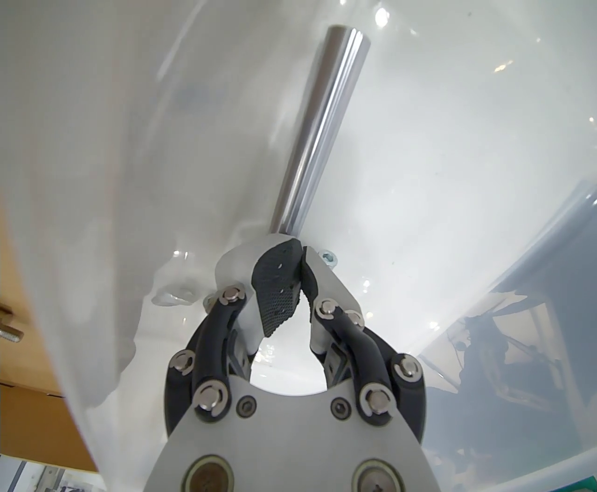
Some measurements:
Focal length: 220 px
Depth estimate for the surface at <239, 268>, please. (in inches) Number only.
4.0
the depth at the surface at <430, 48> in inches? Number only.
3.2
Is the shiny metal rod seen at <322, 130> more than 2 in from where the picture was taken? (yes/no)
yes
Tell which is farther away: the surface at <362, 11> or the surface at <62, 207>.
surface at <62, 207>
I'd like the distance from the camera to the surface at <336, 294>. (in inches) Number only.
3.9
